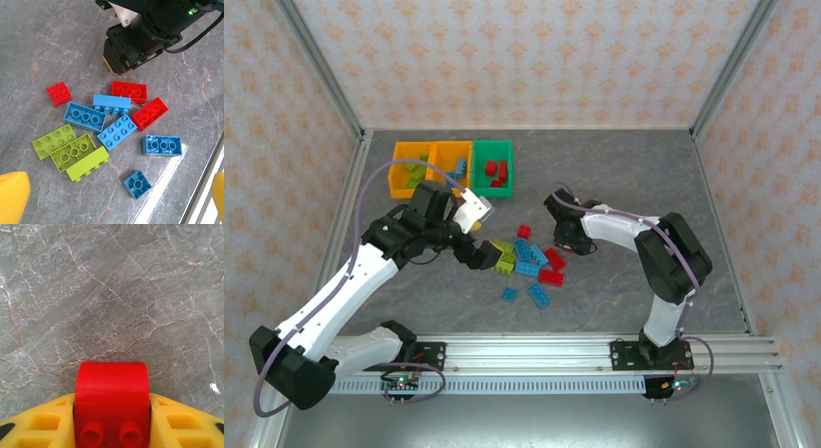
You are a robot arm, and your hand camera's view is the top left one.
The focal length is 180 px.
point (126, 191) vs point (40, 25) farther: point (40, 25)
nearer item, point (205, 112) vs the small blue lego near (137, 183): small blue lego near (137, 183)
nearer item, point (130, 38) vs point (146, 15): point (146, 15)
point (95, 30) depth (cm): 39
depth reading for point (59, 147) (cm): 29
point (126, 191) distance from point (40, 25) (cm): 35
